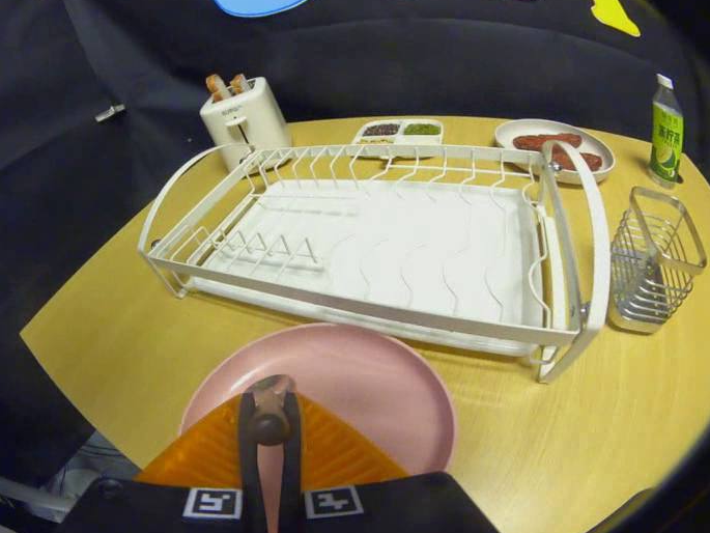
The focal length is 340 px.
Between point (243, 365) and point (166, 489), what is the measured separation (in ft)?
0.648

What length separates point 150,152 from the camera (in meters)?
0.843

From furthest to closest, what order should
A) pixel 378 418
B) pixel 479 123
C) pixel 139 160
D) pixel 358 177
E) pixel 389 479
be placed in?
pixel 139 160, pixel 479 123, pixel 358 177, pixel 378 418, pixel 389 479

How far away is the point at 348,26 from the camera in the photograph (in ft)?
1.852

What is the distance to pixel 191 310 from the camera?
344 mm

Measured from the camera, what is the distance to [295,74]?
0.681 metres

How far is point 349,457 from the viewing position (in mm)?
91

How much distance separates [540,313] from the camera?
248 millimetres

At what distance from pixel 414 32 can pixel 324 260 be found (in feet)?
2.022

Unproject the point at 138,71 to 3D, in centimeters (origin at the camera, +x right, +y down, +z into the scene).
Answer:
(-56.6, -65.0, 66.0)

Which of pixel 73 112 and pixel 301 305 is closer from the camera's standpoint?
pixel 301 305

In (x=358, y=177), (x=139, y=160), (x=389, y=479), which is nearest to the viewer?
(x=389, y=479)

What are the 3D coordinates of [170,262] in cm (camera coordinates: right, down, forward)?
(-18.5, -0.4, 30.7)

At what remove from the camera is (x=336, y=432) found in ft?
0.354

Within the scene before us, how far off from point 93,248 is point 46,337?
57.3 cm

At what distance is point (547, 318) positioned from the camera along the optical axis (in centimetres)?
23.5

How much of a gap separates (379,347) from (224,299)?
0.632ft

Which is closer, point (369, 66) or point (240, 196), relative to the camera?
point (240, 196)

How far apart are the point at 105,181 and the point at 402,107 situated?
852 millimetres

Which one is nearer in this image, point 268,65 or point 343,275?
point 343,275

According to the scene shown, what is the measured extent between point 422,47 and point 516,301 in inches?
25.07

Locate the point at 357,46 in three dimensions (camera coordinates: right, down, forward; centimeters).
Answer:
(4.1, -55.0, 60.2)

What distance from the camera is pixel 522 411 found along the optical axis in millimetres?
203
